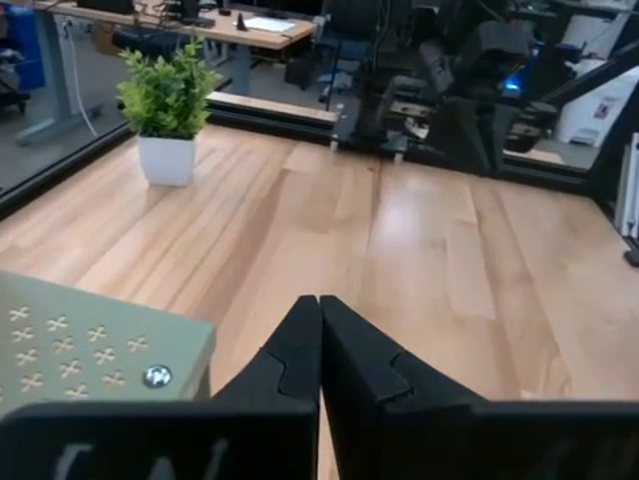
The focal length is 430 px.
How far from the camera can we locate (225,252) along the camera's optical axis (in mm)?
456

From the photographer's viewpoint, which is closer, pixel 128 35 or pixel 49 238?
pixel 49 238

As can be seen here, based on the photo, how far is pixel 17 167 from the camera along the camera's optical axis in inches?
88.63

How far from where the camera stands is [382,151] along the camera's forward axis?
73.0cm

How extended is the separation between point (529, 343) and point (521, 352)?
18 mm

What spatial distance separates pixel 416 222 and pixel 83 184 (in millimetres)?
431

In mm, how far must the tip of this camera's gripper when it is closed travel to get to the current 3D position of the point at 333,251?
379

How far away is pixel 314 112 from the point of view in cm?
85.7

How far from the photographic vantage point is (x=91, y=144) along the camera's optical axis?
587mm

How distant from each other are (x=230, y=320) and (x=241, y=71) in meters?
2.077

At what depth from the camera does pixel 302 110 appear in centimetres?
86.5

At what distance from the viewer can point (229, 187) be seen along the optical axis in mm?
574

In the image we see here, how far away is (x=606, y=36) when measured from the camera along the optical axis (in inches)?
121.40

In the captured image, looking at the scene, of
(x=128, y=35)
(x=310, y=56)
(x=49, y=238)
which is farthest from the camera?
(x=128, y=35)

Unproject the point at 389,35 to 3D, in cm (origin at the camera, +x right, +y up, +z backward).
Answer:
(9.3, 27.8, -59.7)

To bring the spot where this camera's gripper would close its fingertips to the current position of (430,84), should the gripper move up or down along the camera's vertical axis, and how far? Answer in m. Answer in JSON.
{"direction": "up", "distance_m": 0.184}

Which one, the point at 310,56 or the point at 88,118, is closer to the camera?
the point at 310,56

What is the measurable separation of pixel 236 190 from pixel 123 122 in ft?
0.820

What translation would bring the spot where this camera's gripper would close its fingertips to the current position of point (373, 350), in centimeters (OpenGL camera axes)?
(0.9, 0.1, 3.5)

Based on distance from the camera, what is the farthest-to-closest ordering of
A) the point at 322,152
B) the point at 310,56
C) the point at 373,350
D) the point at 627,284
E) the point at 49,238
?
the point at 310,56
the point at 322,152
the point at 627,284
the point at 49,238
the point at 373,350

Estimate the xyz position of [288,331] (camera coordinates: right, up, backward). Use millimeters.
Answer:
(-6, -17, -82)

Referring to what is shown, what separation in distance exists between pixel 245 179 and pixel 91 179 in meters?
0.204

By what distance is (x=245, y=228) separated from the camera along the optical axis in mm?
501

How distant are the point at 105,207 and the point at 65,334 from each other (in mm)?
385

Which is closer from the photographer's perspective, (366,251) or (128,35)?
(366,251)

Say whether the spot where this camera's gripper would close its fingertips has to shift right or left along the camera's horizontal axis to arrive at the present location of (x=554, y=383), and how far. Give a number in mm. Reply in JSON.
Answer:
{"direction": "right", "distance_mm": 197}

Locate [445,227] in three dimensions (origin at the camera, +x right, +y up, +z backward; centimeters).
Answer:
(15.9, 1.6, -56.9)
